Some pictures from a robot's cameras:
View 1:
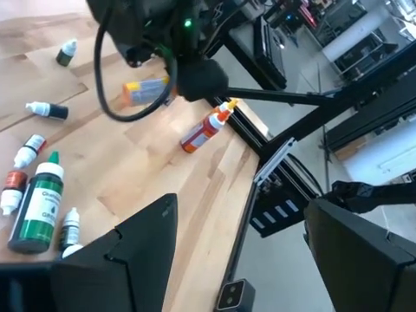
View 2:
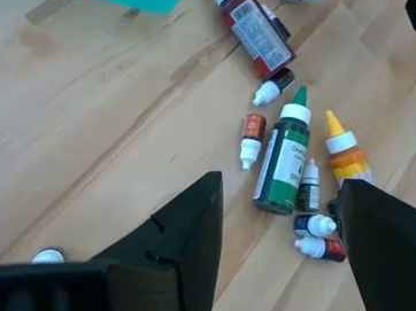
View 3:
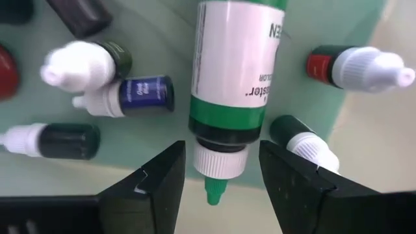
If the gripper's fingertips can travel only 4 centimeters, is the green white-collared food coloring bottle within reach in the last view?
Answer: no
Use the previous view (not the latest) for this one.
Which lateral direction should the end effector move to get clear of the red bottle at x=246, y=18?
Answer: right
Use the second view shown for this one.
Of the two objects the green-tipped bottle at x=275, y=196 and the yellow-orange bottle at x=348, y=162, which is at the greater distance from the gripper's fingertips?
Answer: the yellow-orange bottle
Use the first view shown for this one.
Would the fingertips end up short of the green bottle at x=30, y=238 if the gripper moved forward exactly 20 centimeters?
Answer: no
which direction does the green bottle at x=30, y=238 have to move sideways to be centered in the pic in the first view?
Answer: right
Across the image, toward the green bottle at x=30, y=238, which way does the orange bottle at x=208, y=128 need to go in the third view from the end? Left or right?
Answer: left
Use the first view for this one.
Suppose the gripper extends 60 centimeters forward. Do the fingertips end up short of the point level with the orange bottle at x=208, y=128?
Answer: no
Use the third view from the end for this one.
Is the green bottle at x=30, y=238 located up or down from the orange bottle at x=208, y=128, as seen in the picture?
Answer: down
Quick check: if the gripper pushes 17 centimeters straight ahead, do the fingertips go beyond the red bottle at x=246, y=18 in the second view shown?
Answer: no
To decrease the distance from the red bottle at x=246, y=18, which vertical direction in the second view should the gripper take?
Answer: up
